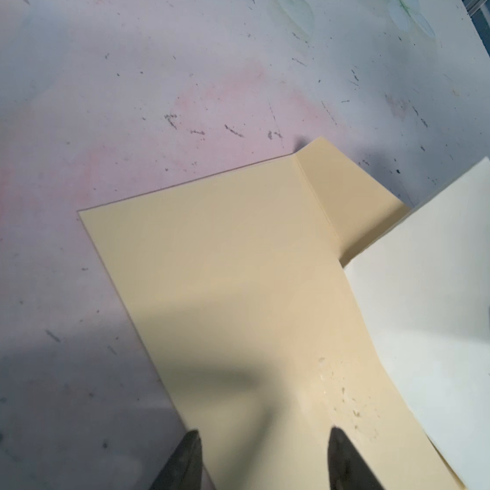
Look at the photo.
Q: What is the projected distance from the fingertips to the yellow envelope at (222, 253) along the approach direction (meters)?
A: 0.055
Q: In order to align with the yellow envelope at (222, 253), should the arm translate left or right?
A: left
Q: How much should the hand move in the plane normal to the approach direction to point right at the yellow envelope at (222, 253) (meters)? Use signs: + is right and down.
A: (-0.016, -0.038)
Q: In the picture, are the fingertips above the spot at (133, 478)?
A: yes
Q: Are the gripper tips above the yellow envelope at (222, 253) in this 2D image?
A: no
